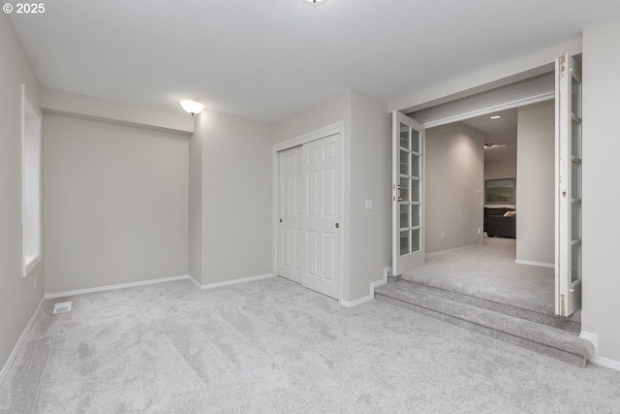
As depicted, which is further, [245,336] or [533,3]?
[245,336]

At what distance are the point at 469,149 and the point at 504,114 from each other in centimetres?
102

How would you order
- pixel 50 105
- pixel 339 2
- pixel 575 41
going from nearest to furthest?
pixel 339 2 → pixel 575 41 → pixel 50 105

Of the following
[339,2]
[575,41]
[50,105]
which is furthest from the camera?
[50,105]

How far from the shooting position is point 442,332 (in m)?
2.70

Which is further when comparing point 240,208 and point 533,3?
point 240,208

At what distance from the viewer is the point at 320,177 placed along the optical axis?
12.7 ft

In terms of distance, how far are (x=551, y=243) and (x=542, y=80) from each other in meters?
2.50

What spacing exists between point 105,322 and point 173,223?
1825 mm

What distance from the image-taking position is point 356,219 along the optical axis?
138 inches

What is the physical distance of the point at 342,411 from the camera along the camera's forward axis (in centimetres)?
165

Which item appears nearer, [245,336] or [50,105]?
[245,336]

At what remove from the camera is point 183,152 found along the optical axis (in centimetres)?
455

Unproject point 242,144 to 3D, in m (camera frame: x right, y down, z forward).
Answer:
(-1.03, -0.95, 4.43)

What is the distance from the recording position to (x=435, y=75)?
9.85ft

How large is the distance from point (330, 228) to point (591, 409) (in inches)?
103

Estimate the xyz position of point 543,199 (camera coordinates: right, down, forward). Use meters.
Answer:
(3.52, -0.12, 4.35)

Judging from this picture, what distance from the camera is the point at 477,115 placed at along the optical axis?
3578 mm

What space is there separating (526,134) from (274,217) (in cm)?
417

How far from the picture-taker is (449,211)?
18.5ft

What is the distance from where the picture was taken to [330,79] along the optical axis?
10.2ft

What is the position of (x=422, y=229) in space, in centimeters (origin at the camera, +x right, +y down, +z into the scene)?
(163, 32, 418)

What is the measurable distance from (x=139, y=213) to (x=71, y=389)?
275 centimetres
